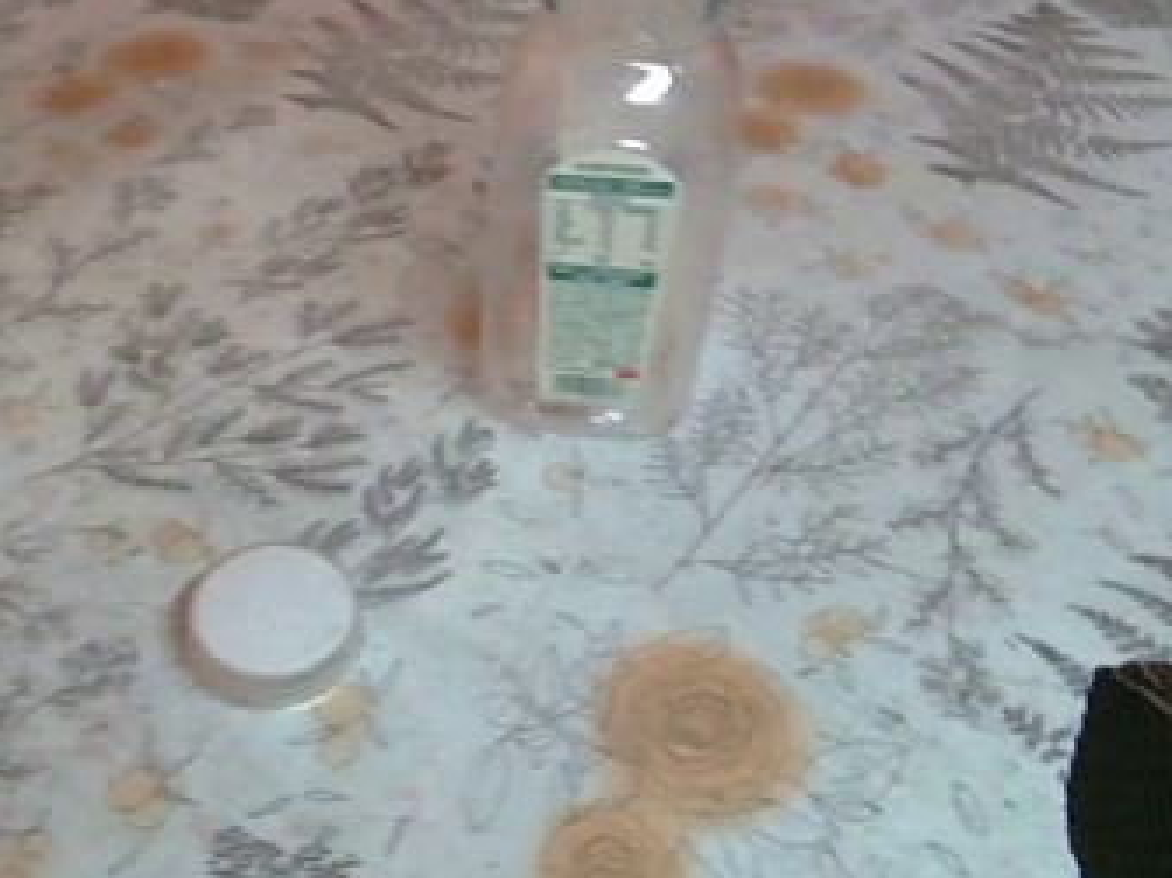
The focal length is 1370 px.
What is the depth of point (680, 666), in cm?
31.0
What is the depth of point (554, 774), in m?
0.288
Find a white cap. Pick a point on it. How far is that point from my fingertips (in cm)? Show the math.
Where the fingertips would meet: pixel (414, 733), depth: about 9.6 cm
White cap: pixel (274, 634), depth: about 30.5 cm
Forward = object depth - fingertip depth = 30.5 - 9.6 = 20.9 cm
Right of the fingertips: about -2.8 cm
Down from the fingertips: about 5.0 cm
Distance = sqrt(forward^2 + right^2 + down^2) = sqrt(20.9^2 + (-2.8)^2 + 5.0^2) = 21.7 cm
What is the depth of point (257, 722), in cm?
29.9
